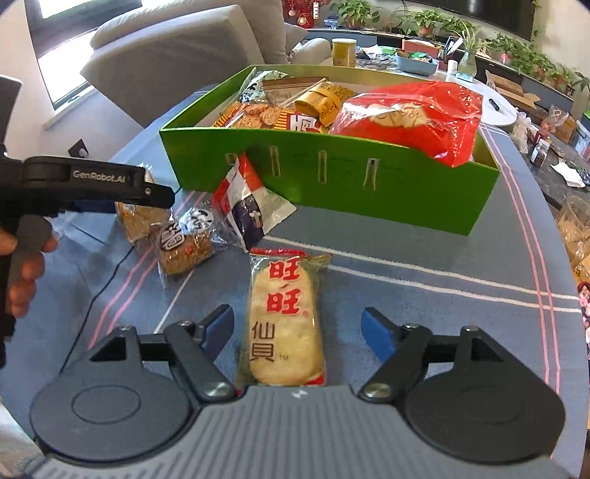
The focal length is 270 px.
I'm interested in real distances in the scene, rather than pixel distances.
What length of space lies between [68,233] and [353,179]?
31.0cm

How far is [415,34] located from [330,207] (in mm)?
2384

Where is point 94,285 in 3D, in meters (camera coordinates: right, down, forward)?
(-0.177, 0.035, 0.188)

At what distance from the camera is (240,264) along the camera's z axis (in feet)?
0.65

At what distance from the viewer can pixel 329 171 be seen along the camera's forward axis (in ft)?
0.64

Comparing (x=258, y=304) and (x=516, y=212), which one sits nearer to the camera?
(x=258, y=304)

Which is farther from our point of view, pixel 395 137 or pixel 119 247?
pixel 119 247

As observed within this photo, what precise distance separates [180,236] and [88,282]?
0.11m

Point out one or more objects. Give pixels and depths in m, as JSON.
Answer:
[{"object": "blue striped tablecloth", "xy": [424, 258], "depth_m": 0.189}, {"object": "rice cracker pack", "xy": [284, 321], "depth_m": 0.130}, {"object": "yellow packet", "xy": [325, 98], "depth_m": 0.232}]

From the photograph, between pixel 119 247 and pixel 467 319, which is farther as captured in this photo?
pixel 119 247

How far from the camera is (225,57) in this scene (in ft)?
1.57

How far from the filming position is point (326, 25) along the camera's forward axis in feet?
5.86

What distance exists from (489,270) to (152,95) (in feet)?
2.81

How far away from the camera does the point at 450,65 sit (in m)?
0.85

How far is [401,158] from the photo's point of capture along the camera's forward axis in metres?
0.17

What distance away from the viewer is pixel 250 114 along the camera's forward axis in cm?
23.4

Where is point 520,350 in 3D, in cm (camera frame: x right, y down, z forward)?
(15.5, 7.3, 13.3)

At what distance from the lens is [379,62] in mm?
844
